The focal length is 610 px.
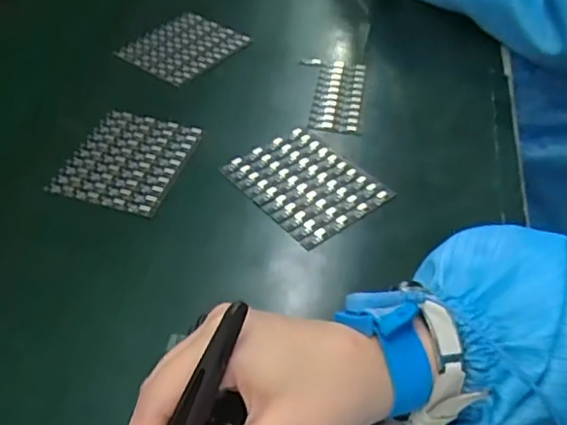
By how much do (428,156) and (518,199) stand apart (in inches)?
2.87

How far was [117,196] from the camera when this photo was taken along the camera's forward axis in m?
0.42

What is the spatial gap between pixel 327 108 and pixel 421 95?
9.4 centimetres

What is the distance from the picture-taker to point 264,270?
38.4 cm

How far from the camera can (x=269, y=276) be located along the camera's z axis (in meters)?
0.38

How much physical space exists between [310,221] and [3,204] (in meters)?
0.22

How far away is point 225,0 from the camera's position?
753 millimetres

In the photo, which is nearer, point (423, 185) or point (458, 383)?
point (458, 383)

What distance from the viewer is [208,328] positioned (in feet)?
0.78

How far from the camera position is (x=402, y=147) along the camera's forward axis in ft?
1.56

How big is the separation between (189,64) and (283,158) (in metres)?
0.14

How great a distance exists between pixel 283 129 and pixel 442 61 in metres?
0.19

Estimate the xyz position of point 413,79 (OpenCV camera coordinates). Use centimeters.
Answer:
(11.8, -12.2, 56.1)

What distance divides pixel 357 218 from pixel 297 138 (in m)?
0.09

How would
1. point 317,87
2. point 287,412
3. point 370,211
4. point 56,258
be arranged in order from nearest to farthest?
point 287,412 < point 56,258 < point 370,211 < point 317,87

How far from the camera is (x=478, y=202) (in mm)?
426

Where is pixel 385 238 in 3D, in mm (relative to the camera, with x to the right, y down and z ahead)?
(67, 17, 404)

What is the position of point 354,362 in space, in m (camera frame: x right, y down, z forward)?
(0.028, 0.059, 0.240)

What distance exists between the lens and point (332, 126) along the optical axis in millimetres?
491

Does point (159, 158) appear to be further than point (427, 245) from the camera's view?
Yes

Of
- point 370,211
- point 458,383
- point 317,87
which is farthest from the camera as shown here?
point 317,87

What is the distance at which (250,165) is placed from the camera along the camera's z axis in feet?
1.47

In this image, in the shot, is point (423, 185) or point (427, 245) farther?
point (423, 185)
